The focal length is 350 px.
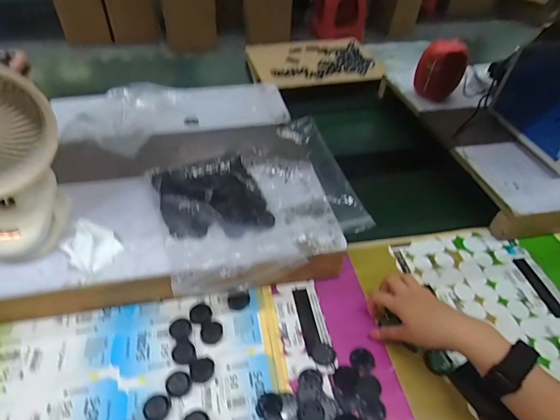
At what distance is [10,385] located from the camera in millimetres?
402

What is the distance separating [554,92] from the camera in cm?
62.9

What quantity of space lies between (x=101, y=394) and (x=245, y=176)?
0.348 metres

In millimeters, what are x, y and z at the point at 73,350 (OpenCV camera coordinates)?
(-264, 180, 433)

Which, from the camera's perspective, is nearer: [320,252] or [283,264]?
[283,264]

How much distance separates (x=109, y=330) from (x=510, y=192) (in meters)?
0.653

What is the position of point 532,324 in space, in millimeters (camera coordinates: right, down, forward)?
(339, 154, 502)

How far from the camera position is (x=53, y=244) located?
0.468m

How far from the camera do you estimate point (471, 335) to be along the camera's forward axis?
0.389m

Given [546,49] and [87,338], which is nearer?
[87,338]

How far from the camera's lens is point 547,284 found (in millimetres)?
547

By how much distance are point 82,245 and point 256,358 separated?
27.1 cm

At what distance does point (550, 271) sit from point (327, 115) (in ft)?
1.779

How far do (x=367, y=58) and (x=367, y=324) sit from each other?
0.812 metres

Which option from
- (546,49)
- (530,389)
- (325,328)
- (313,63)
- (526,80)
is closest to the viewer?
(530,389)

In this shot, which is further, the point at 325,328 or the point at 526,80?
the point at 526,80

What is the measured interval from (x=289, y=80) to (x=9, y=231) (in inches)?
28.69

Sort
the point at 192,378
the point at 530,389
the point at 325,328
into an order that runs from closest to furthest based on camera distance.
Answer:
the point at 530,389 < the point at 192,378 < the point at 325,328

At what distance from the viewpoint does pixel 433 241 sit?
0.589 m

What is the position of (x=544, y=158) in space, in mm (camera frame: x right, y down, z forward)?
(440, -85, 621)

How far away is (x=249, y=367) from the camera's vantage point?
1.435 ft

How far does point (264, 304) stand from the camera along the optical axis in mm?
495

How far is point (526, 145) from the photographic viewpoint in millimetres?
654
